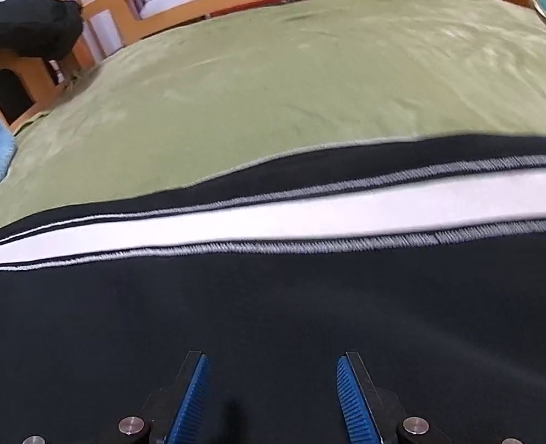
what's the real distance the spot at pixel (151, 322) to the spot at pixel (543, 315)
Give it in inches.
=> 8.7 in.
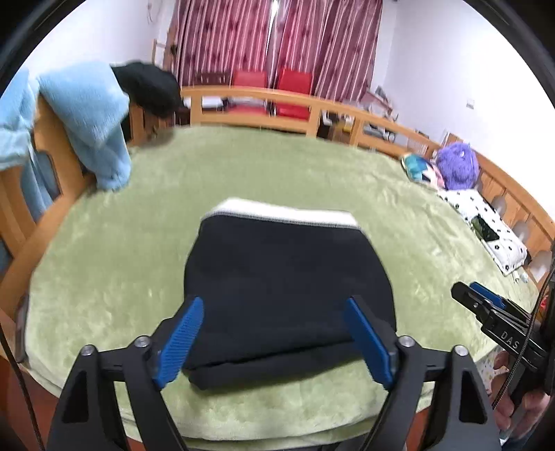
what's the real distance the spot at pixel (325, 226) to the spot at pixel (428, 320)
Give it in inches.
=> 12.0 in.
